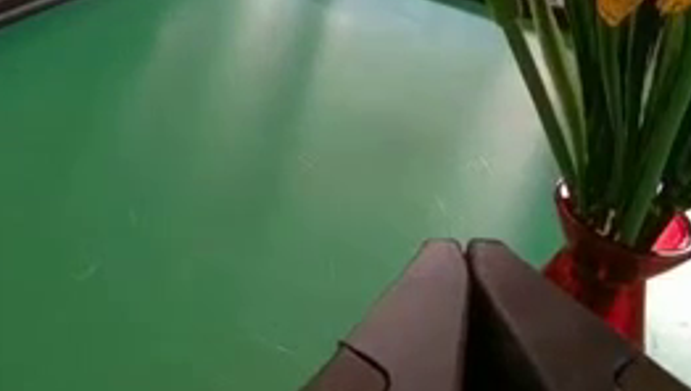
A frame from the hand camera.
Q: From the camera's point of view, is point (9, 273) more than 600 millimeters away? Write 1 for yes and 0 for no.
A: 0
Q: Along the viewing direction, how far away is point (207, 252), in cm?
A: 36.0 centimeters from the camera.
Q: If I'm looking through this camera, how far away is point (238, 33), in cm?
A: Around 55.4 centimeters.
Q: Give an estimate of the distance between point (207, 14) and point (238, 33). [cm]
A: Best guess: 3.1 centimeters.
